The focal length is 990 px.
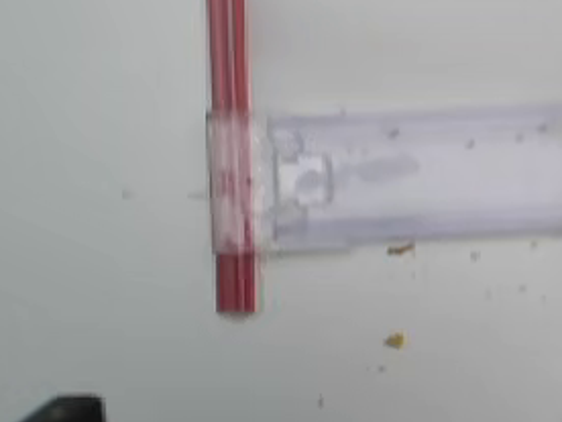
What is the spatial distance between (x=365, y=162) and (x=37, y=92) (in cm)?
9.1

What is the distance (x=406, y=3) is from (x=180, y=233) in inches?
3.48

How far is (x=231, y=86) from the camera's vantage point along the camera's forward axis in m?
0.276

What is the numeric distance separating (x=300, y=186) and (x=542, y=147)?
6.7 cm

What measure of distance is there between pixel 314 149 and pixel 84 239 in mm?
67

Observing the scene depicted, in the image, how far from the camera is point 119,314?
0.903 feet

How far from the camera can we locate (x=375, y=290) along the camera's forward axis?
26.9 cm

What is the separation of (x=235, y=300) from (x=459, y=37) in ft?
0.309

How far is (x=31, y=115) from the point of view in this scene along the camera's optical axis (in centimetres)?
28.2

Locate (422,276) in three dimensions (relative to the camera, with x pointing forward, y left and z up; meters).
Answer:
(0.268, -0.038, -0.018)

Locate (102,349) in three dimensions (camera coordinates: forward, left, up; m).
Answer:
(0.275, 0.048, -0.037)

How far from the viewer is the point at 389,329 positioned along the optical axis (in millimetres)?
267

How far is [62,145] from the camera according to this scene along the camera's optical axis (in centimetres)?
28.0

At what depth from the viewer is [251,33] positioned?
0.278 meters

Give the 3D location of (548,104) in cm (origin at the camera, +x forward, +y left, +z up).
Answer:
(26.7, -7.3, 2.9)

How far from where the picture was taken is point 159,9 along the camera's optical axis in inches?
11.05

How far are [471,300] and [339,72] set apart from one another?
0.072 m

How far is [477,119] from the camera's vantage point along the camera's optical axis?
0.269 meters
